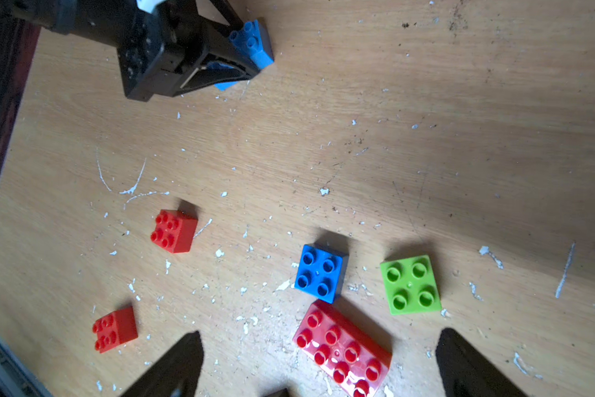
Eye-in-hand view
The lateral offset of the loose lego from the gripper fingertips is 0.2 in to the right.
The distance from the camera to the loose lego is 7.5 in.
